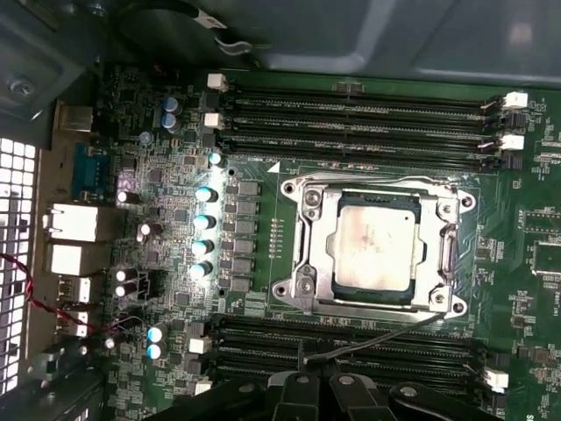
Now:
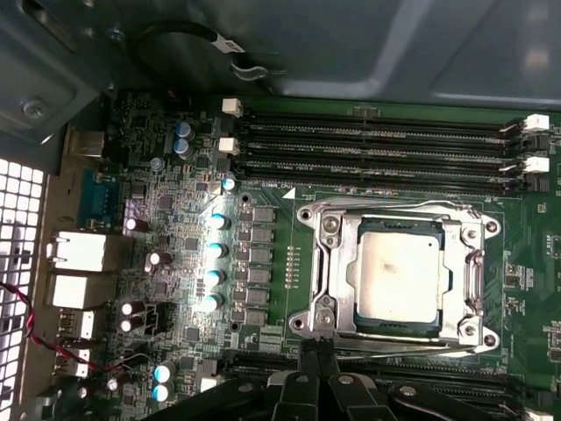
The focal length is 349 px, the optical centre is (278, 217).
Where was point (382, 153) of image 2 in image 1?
[365, 128]
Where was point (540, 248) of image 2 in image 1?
[512, 222]
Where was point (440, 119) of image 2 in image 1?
[423, 95]
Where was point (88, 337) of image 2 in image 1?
[86, 301]
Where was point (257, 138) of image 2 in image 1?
[243, 113]
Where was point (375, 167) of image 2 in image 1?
[357, 143]
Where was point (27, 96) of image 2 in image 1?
[13, 75]
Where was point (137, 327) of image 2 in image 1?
[130, 292]
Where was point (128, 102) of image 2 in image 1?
[116, 75]
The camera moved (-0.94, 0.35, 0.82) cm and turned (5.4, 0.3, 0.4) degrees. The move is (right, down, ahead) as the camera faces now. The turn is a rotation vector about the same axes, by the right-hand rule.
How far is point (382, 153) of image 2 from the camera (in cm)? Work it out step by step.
Match in image 1: (365, 128)
Lens distortion: small
Corrected for the turn = (365, 128) rotated by (-5.4, -0.3, -0.4) degrees = (361, 162)
Parallax in x = 361 - 382 = -21 px
Pixels from centre = 361 - 278 = 83 px
Depth = (focal length * move right - pixels from centre * move ahead) / parallax = (349 * (-0.94) - 83 * 0.82) / (-21) = (-328.06 - 68.06) / (-21) = -396.12 / (-21) = 18.9 cm
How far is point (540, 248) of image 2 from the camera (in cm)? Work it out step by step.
Match in image 1: (512, 222)
Lens distortion: small
Corrected for the turn = (512, 222) rotated by (-5.4, -0.3, -0.4) degrees = (511, 253)
Parallax in x = 511 - 540 = -29 px
Pixels from centre = 511 - 278 = 233 px
Depth = (focal length * move right - pixels from centre * move ahead) / parallax = (349 * (-0.94) - 233 * 0.82) / (-29) = (-328.06 - 191.06) / (-29) = -519.12 / (-29) = 17.9 cm
